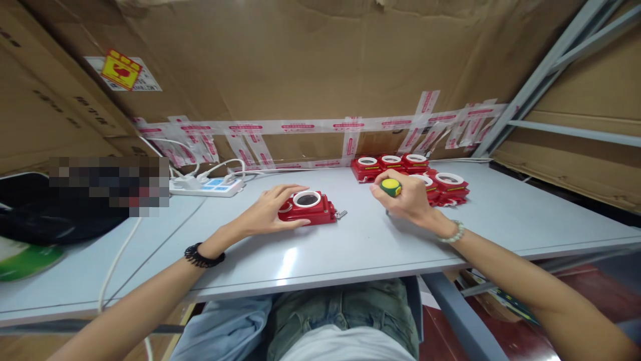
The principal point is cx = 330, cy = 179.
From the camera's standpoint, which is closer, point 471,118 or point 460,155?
point 471,118

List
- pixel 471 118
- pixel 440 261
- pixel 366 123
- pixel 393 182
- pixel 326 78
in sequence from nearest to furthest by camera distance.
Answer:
1. pixel 393 182
2. pixel 440 261
3. pixel 326 78
4. pixel 366 123
5. pixel 471 118

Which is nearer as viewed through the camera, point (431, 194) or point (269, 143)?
point (431, 194)

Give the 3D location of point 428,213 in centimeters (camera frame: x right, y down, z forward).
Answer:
(15.0, 6.9, 24.1)

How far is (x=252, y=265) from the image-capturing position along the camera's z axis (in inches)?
10.09

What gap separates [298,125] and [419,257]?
446 millimetres

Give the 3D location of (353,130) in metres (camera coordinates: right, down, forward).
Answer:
(0.065, -0.175, 0.430)

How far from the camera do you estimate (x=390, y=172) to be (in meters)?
0.244

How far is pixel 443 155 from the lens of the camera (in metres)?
0.577

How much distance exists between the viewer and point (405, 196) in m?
0.227

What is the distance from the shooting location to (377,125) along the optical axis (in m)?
0.429

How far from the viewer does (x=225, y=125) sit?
40.3cm

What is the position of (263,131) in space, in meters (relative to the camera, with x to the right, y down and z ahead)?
(-0.175, -0.167, 0.417)

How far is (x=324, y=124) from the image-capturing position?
0.410 m

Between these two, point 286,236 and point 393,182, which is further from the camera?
point 286,236

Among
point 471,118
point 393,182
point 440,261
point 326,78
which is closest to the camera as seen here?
point 393,182

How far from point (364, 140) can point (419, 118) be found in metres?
0.160

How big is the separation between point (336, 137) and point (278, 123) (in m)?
0.159

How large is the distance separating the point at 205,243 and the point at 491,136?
32.58 inches

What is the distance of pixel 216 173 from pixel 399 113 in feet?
2.171

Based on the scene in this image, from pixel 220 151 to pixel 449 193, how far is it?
633mm

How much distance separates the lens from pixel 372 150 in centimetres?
51.0

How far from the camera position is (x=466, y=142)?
0.523m
